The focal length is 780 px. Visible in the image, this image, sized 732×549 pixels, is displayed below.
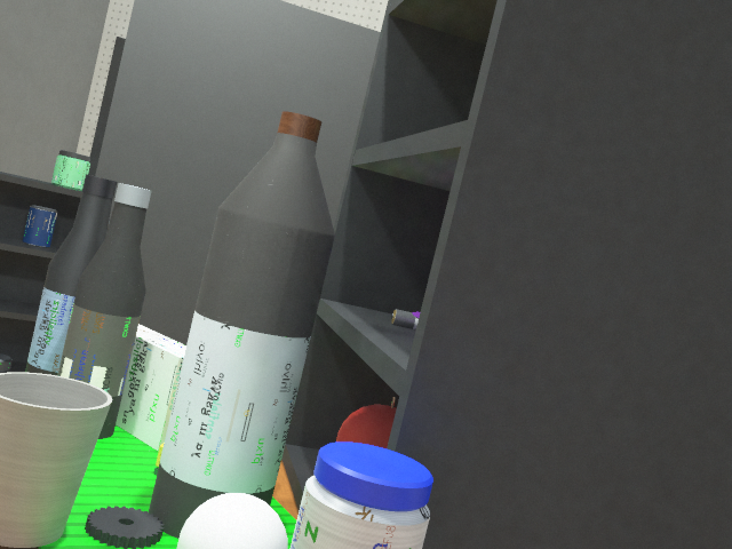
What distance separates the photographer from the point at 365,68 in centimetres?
116.5

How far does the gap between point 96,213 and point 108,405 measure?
30.8 centimetres

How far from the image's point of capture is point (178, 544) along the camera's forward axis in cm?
46.1

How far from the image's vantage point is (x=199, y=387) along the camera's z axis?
54.6 centimetres

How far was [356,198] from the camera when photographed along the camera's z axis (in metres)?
0.77

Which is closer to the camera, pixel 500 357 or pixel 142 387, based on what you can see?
pixel 500 357

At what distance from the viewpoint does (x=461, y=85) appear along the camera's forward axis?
782mm

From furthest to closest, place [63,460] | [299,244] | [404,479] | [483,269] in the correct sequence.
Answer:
[299,244] > [63,460] > [483,269] > [404,479]

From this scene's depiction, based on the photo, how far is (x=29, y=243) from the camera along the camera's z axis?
2.18 m

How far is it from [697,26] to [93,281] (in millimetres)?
519

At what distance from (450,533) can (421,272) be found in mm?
370

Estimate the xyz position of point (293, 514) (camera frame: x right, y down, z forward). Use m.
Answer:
(-0.061, 0.200, 0.652)

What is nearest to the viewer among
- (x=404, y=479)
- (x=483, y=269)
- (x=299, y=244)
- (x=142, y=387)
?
(x=404, y=479)

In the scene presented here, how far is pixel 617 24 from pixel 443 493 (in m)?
0.29

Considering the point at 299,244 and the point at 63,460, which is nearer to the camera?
the point at 63,460

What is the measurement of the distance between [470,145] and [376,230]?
348 mm

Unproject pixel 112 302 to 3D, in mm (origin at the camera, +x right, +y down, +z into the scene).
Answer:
(-225, 25, 694)

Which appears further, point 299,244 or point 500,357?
point 299,244

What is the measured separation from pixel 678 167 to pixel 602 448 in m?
0.17

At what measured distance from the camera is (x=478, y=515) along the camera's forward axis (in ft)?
1.51

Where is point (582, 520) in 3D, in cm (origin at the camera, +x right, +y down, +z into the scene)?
(13.2, 15.0, 47.4)

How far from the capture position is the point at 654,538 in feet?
1.60

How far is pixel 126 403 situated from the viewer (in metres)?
0.75
